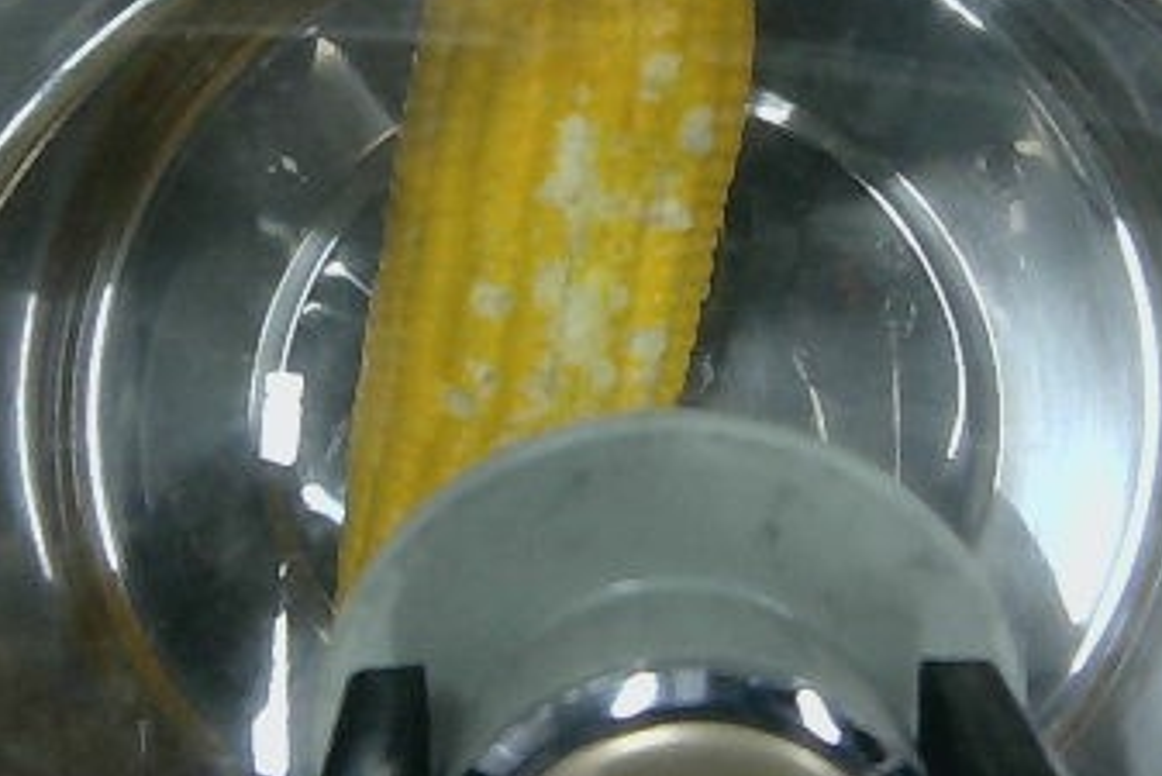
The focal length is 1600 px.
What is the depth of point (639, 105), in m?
0.229
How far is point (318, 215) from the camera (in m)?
0.259
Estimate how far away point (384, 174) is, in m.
0.258
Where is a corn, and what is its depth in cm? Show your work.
Location: (570, 129)
Endpoints: (386, 227), (705, 288)
Span in pixels = √((705 − 386)² + (288 − 227)²) = 325 px
Real span ≈ 4.9 cm
Distance from the camera = focal length × real span / span in pixels = 1600 × 4.9 / 325 = 24.1 cm
